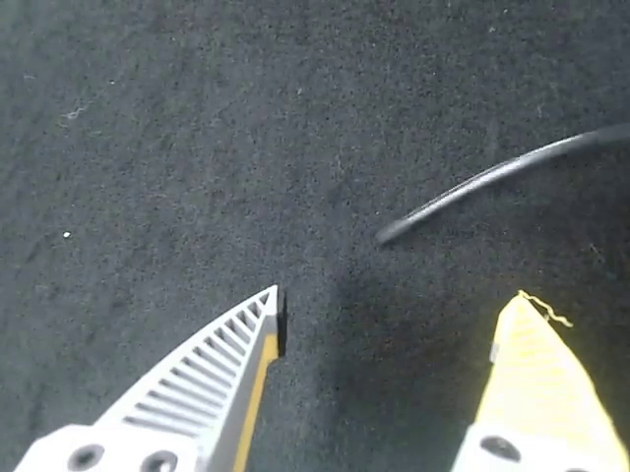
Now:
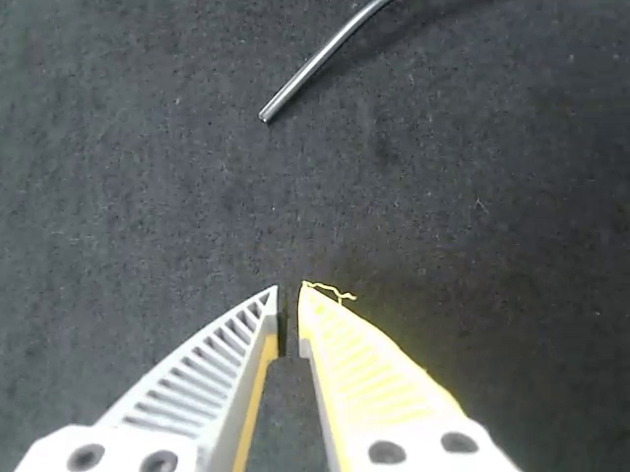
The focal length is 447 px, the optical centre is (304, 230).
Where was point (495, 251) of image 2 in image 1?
[601, 298]
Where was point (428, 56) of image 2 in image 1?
[561, 92]
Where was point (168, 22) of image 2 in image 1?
[303, 14]
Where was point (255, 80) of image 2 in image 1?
[380, 84]
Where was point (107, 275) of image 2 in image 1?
[202, 246]
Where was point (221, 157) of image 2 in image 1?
[334, 154]
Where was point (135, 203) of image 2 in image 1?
[241, 181]
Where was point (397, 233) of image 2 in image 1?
[502, 261]
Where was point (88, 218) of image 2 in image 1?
[192, 187]
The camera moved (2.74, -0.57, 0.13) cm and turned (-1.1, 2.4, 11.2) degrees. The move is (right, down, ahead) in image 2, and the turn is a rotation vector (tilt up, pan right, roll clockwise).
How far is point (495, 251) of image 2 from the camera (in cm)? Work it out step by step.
In image 1: (601, 298)
Lens distortion: small
Without the rotation = (601, 298) rotated by (1.1, -2.4, -11.2) degrees = (581, 232)
Parallax in x = 581 - 495 = 86 px
Pixels from centre = 581 - 304 = 277 px
Depth = (focal length × move right - pixels from centre × move ahead) / parallax = (447 × 2.74 - 277 × 0.13) / 86 = (1224.78 - 36.01) / 86 = 1188.77 / 86 = 13.8 cm
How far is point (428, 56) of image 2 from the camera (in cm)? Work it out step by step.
In image 1: (561, 92)
Lens distortion: small
Without the rotation = (561, 92) rotated by (1.1, -2.4, -11.2) degrees = (507, 41)
Parallax in x = 507 - 428 = 79 px
Pixels from centre = 507 - 304 = 203 px
Depth = (focal length × move right - pixels from centre × move ahead) / parallax = (447 × 2.74 - 203 × 0.13) / 79 = (1224.78 - 26.39) / 79 = 1198.39 / 79 = 15.2 cm
